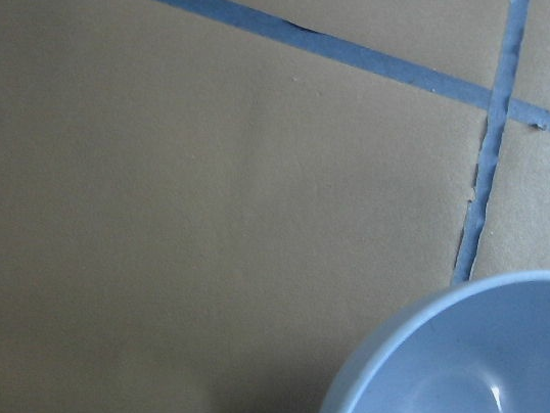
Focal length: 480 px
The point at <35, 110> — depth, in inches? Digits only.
7.1
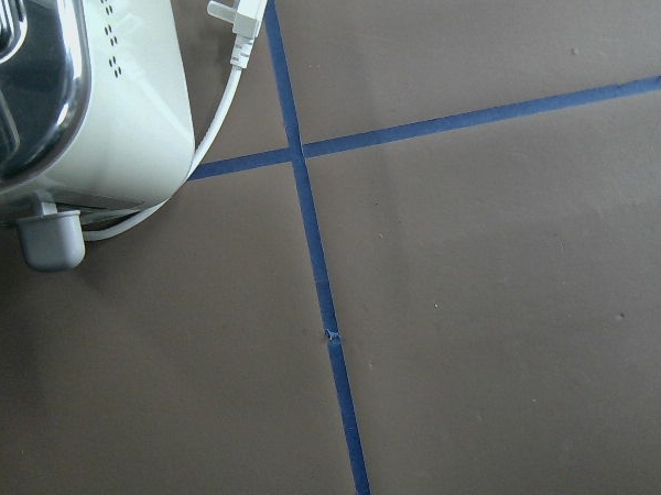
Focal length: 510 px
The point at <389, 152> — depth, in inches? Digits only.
14.5
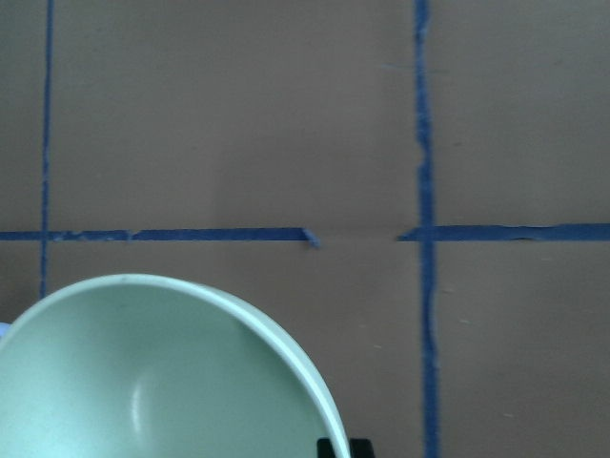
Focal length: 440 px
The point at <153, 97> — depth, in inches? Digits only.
15.9
